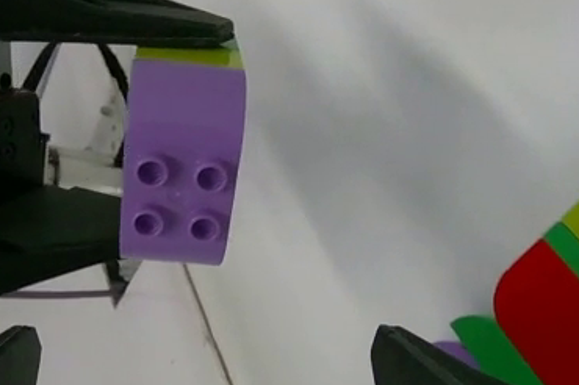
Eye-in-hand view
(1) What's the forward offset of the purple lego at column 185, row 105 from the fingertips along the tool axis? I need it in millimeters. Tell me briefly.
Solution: About 56 mm, forward only.
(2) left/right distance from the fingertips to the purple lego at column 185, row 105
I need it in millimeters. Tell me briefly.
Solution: 5 mm to the left to line up with the purple lego at column 185, row 105.
